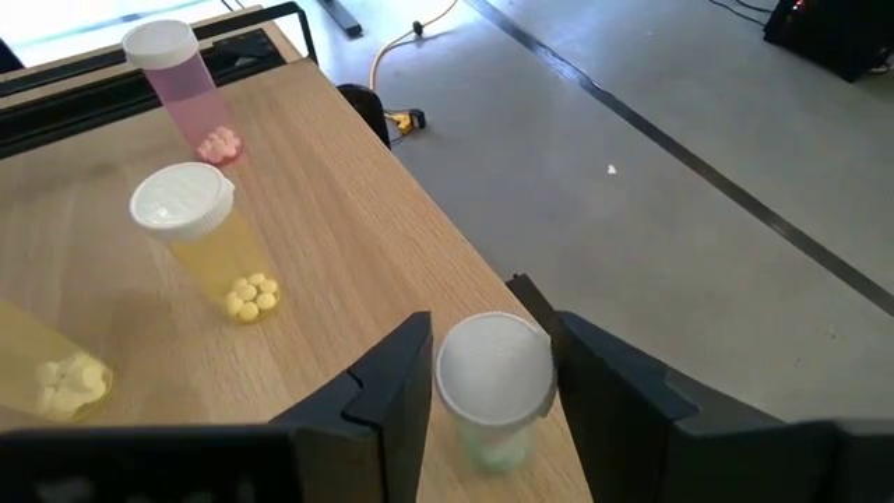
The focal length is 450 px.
To come in line with the gripper, the pink bottle has to travel across the image to the right.
The vertical direction in the image that takes the gripper toward the pink bottle is up.
In image coordinates, the gripper lies on the following side of the white cap at (182, 200): right.
Vertical direction of the white cap at (182, 200) from the pink bottle in the frame: down
